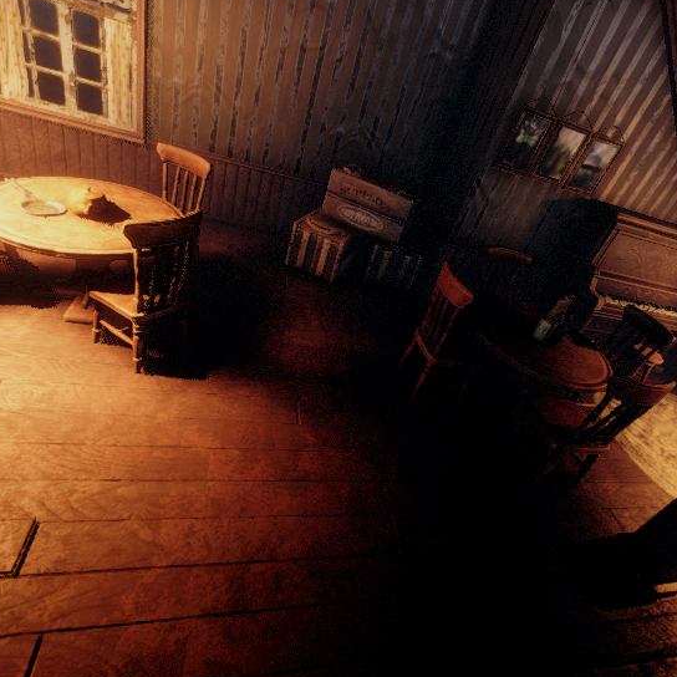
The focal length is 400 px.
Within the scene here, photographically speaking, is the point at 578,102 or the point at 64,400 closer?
the point at 64,400

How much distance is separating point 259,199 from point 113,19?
236 centimetres

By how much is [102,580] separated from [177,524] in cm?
39

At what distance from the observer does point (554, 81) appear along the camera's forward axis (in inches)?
159

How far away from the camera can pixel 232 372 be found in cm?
337

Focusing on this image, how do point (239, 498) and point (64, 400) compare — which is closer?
point (239, 498)

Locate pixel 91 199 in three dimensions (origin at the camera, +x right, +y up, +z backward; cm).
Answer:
(-183, 104, -303)

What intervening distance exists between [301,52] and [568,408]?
4842mm

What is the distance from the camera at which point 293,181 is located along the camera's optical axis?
18.1 feet

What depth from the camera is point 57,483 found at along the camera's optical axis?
7.65 ft

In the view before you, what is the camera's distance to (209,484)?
8.36 feet

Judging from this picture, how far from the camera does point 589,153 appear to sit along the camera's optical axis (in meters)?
4.53

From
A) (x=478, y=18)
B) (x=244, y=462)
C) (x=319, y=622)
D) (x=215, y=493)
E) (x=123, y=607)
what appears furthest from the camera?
(x=478, y=18)

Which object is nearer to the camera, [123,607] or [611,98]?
[123,607]

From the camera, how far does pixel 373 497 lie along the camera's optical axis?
2775 mm

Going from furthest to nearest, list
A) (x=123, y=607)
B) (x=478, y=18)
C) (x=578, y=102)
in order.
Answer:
(x=478, y=18) → (x=578, y=102) → (x=123, y=607)

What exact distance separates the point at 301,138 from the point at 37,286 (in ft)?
11.4

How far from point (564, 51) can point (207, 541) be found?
17.5ft

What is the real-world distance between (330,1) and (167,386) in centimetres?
453

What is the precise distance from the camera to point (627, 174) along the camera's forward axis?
15.8 feet

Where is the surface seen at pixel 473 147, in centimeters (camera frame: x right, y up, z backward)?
(165, 233, -468)

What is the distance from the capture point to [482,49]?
472cm

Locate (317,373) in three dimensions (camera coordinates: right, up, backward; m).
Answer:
(-0.17, -0.31, -3.62)
